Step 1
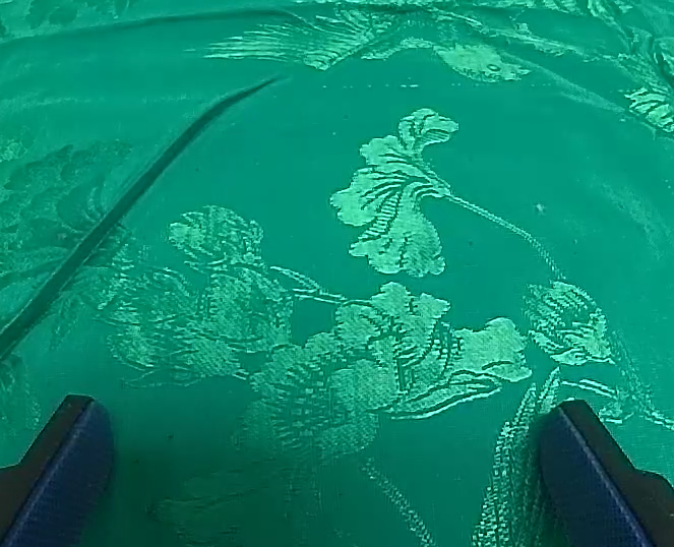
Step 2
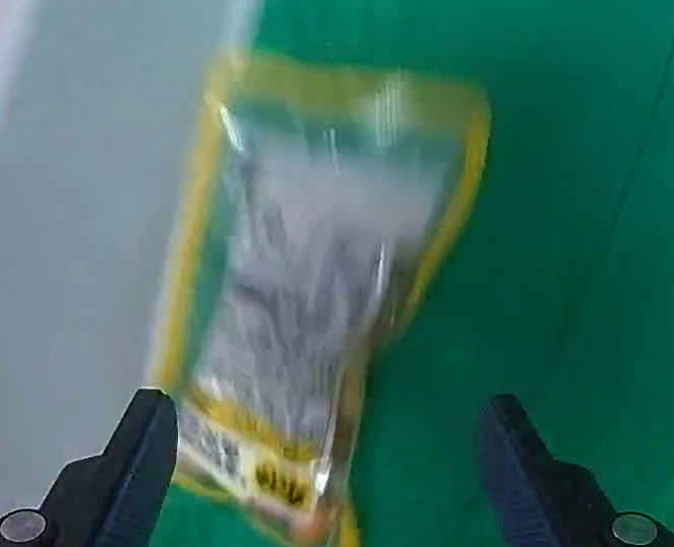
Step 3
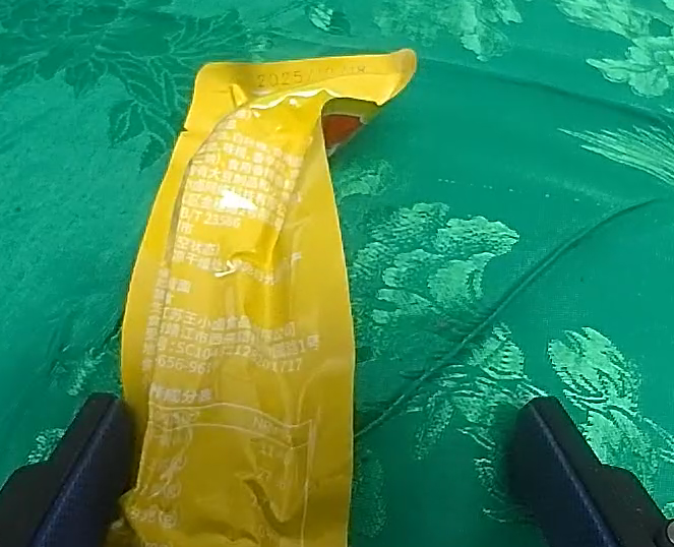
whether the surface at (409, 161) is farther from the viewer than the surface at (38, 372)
yes
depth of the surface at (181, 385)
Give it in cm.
10.7 centimeters
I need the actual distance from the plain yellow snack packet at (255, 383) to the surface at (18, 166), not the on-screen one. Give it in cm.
11.2 centimeters
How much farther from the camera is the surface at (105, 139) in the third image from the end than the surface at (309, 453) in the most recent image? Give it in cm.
6.4 centimeters
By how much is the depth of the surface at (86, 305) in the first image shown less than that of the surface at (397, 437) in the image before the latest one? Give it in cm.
4.2 centimeters
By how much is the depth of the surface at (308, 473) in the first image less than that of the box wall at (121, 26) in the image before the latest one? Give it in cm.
6.1 centimeters
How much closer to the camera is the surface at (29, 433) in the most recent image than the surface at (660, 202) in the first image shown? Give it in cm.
3.6 centimeters
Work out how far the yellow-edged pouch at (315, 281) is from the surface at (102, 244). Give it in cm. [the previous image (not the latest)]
7.1 centimeters
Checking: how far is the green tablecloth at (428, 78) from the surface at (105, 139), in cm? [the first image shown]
9.8 centimeters
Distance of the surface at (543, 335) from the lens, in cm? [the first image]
13.5 centimeters
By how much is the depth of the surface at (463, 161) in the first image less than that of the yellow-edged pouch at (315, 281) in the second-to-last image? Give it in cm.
3.0 centimeters
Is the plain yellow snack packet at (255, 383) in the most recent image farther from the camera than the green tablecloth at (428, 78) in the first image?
no
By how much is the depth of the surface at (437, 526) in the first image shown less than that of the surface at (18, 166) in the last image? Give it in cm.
5.6 centimeters
